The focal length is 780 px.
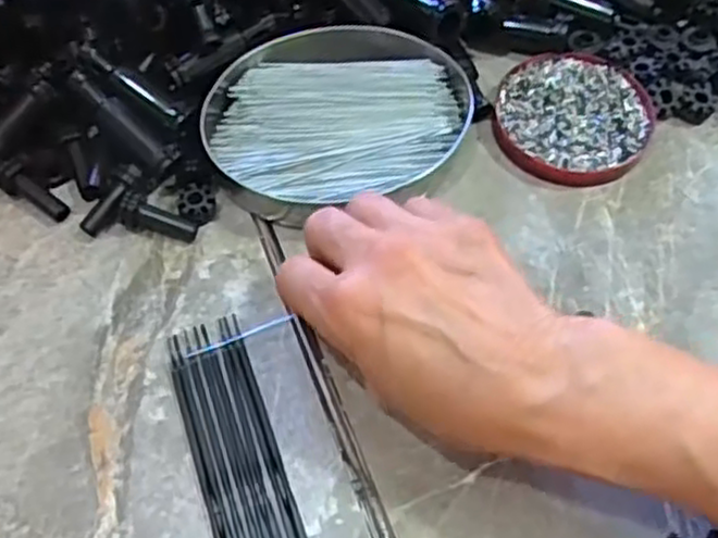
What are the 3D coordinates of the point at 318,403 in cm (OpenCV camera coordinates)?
(-1.8, 6.0, 34.2)

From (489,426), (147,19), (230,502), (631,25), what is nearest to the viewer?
(489,426)

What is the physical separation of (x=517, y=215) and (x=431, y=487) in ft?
0.483

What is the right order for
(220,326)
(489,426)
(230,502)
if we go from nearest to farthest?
(489,426)
(230,502)
(220,326)

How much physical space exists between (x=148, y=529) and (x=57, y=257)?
143 mm

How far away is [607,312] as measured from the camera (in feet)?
1.219

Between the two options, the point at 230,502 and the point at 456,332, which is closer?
the point at 456,332

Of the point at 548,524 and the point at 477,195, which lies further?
the point at 477,195

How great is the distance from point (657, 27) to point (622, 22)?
0.063ft

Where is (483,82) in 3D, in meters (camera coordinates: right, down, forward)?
(0.070, -0.105, 0.449)

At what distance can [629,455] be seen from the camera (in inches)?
10.32

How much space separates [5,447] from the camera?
32.2cm

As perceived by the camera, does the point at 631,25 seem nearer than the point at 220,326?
No

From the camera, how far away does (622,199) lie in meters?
0.405

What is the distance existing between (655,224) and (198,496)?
0.256 m

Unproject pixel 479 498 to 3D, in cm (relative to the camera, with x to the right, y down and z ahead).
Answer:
(5.0, 9.5, 32.4)

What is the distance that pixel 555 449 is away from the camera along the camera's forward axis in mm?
269

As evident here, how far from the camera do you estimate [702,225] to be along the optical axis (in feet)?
1.310

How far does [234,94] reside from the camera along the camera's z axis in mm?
409

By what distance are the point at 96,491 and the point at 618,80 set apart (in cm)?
33.6

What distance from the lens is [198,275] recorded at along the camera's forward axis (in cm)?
37.1

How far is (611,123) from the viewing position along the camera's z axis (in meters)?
0.420

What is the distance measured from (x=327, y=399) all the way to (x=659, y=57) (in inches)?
10.54
